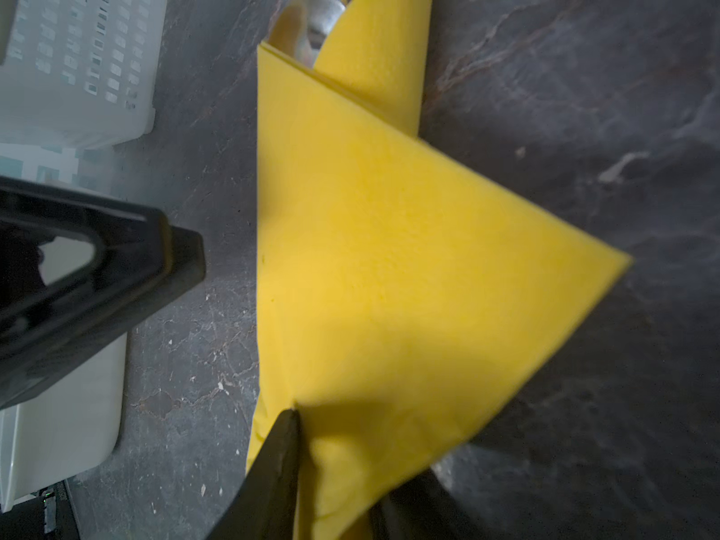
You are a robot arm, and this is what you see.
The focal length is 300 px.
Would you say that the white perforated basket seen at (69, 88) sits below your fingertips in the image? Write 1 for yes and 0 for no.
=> 0
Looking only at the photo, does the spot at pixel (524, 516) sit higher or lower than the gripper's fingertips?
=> Lower
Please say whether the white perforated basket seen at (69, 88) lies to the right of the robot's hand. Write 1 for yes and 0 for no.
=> 0
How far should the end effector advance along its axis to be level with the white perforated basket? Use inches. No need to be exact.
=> 7in
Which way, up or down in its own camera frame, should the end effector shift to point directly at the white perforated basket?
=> Up
